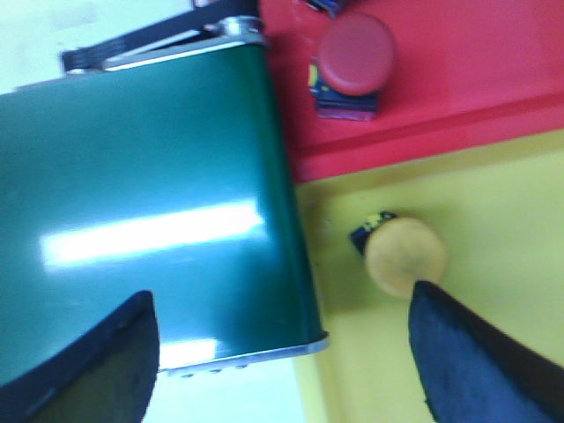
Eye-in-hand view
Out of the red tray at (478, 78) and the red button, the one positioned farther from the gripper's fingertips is the red tray.
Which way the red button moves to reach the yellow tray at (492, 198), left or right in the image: right.
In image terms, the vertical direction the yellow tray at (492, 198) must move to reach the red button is up.
